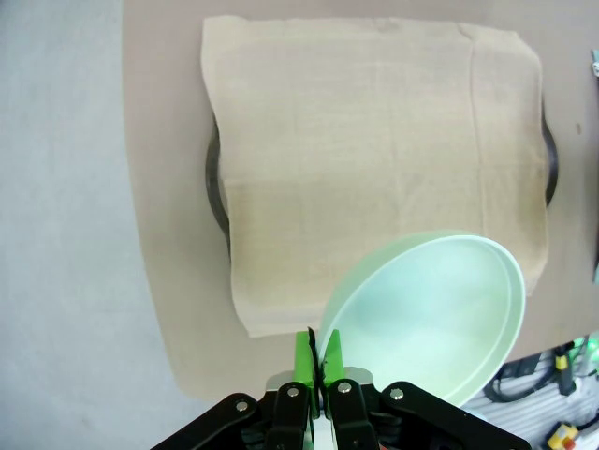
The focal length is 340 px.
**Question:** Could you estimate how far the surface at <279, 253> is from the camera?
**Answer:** 38.1 centimeters.

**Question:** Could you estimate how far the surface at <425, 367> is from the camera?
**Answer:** 17.1 centimeters.

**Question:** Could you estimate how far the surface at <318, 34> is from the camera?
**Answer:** 32.9 centimeters.

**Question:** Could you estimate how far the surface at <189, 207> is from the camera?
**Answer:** 37.4 centimeters.

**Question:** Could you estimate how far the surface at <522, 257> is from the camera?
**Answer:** 39.0 centimeters.

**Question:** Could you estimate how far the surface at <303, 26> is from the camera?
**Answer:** 32.9 centimeters.

